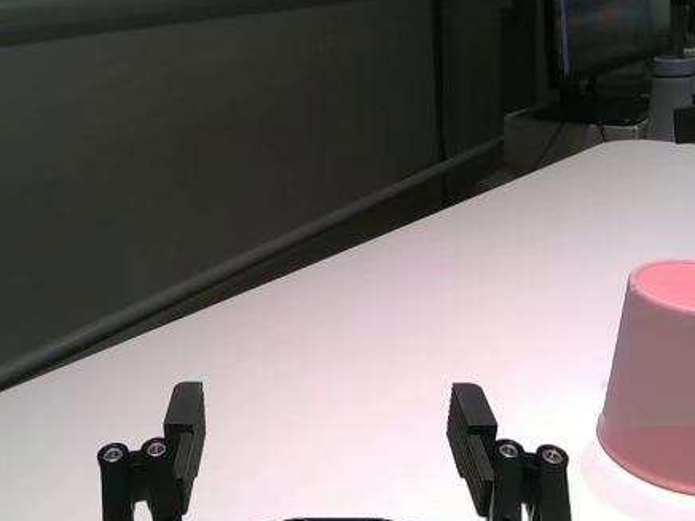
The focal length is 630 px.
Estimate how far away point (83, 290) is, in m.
0.91
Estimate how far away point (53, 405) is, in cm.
37.1
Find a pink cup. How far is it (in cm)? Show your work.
Position in the image: (679, 424)
Endpoints: (679, 490), (690, 261)
Span in the image = √((690 - 679)² + (490 - 261)²) = 229 px
Actual span ≈ 9.9 cm
Distance from the camera = focal length · actual span / span in the image = 630 · 9.9 / 229 = 27.2 cm
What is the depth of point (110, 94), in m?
0.88
